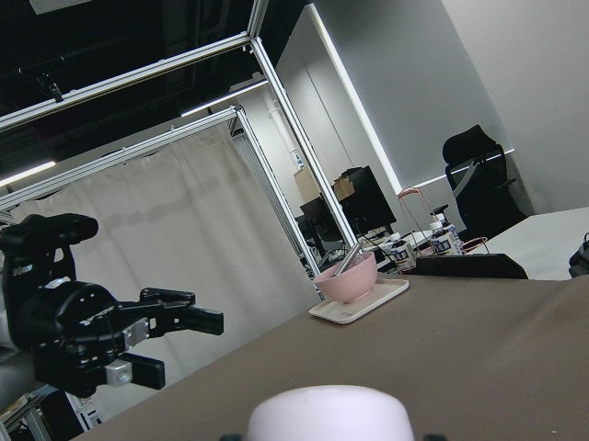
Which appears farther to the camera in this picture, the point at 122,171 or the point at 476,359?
the point at 122,171

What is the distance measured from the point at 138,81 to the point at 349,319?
97.8cm

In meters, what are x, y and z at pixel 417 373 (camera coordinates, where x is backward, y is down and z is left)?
(-0.635, 0.231, -0.182)

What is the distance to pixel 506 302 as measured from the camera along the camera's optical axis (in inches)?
28.57

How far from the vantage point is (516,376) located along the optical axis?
51.3 cm

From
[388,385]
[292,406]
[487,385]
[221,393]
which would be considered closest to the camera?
[292,406]

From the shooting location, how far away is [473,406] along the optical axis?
0.50 meters

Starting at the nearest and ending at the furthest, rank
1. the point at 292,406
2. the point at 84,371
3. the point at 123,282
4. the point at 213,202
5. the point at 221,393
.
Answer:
the point at 292,406 < the point at 84,371 < the point at 221,393 < the point at 123,282 < the point at 213,202

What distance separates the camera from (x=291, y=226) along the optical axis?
2019 millimetres

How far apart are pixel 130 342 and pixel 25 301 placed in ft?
0.41

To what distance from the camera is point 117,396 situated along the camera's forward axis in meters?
1.70

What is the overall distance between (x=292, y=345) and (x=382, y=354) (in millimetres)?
355

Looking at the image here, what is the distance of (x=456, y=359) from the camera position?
62.0 cm

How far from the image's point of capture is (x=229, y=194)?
1947 mm

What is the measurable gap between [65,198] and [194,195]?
0.53 m

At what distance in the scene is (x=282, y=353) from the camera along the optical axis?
104.5 cm

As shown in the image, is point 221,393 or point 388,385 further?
point 221,393

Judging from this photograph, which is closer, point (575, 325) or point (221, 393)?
point (575, 325)

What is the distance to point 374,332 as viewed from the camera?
0.89 m

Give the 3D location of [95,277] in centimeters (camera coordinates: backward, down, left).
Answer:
(-177.4, 24.6, 83.6)

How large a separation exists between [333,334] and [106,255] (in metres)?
1.20

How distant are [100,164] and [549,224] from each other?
5.739 feet

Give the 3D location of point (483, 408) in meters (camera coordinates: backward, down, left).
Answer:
(-0.485, 0.217, -0.215)
